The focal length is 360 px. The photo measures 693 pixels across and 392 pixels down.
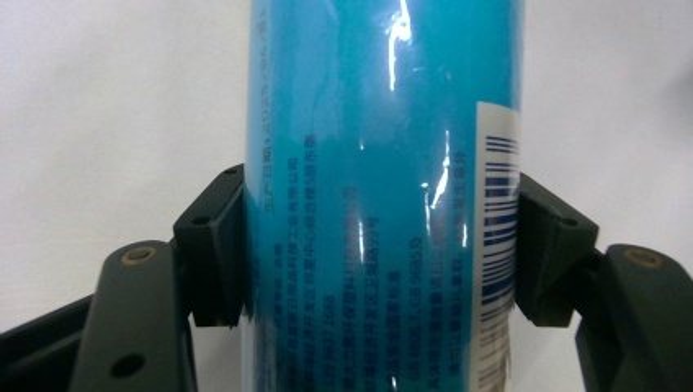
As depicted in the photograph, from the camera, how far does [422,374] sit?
6.7 cm

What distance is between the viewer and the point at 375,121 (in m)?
0.065

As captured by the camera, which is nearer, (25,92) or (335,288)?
(335,288)

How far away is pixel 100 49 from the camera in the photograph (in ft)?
0.344

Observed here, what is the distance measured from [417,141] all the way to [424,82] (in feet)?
0.035

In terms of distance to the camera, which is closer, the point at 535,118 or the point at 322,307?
the point at 322,307

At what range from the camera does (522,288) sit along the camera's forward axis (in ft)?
0.285

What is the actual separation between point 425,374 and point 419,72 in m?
0.057

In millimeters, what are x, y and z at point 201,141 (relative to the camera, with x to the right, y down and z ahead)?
(-45, -17, 110)

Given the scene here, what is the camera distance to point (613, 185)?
124mm

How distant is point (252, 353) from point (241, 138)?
0.064 m

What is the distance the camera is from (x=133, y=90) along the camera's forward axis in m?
0.107

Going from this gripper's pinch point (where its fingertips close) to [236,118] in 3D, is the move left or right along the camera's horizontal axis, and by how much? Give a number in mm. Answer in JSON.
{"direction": "left", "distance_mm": 39}

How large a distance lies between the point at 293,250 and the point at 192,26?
3.21 inches

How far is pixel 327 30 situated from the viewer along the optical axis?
0.216 ft

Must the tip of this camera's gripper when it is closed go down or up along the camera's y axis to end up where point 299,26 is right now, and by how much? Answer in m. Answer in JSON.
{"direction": "up", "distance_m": 0.028}

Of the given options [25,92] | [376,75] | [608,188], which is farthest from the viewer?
[608,188]

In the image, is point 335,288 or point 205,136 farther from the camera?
point 205,136

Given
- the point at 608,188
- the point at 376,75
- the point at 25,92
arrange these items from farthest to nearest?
the point at 608,188 > the point at 25,92 > the point at 376,75

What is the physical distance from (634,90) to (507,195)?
91 mm

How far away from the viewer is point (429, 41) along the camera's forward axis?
64 millimetres

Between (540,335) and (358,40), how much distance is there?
0.120 m

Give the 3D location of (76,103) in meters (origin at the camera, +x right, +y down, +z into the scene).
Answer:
(-0.081, -0.028, 0.105)

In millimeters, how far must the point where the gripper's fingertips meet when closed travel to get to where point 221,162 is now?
44

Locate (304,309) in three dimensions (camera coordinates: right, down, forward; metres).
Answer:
(-0.008, 0.022, 0.069)

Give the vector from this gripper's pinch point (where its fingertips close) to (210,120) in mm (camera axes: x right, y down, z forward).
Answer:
(-47, -19, 2)

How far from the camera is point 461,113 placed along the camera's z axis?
67mm
